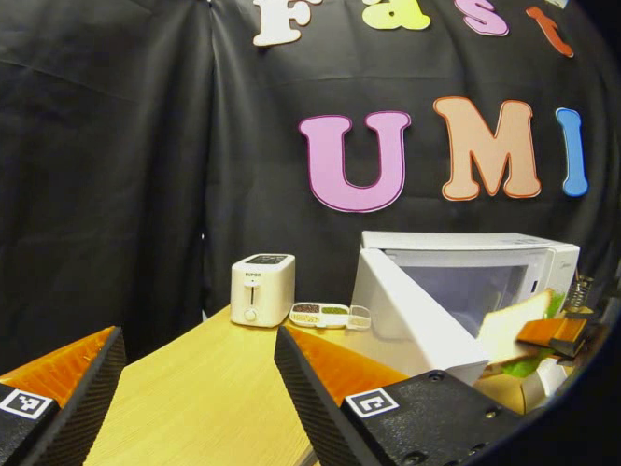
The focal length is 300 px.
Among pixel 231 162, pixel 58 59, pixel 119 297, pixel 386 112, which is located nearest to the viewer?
pixel 58 59

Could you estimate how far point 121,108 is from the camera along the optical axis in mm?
516

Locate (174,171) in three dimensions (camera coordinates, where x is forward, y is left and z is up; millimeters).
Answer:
(717, 358, 187)

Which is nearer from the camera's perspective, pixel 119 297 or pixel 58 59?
pixel 58 59

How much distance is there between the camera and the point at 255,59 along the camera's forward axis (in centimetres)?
83.0

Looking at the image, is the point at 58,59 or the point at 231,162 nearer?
the point at 58,59

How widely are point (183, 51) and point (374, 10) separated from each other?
0.664 metres

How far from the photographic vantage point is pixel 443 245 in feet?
1.430

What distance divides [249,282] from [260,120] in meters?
0.552

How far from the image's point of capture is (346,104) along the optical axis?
0.771 metres

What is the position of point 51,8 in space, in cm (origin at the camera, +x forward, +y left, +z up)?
(26.0, 46.5, 52.9)

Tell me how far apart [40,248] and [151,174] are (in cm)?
35.2

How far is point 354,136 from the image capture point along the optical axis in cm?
78.1

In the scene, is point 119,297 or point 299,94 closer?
point 119,297

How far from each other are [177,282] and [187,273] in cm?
4.7

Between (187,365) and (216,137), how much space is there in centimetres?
74.0

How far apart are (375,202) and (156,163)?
1.911 ft

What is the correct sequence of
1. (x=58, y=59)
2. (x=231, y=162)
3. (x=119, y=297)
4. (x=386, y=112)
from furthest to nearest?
(x=231, y=162), (x=386, y=112), (x=119, y=297), (x=58, y=59)

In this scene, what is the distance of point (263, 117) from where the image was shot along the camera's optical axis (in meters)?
0.842

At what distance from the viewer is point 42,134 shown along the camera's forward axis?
338mm

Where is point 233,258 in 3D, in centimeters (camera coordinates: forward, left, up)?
(89.3, 23.1, -9.0)

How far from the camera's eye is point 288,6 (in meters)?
0.790

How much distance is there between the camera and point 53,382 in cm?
6.4
